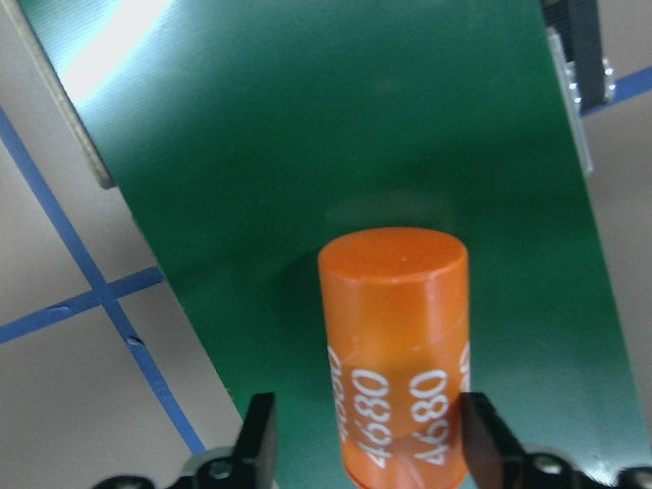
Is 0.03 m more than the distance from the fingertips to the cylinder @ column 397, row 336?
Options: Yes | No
No
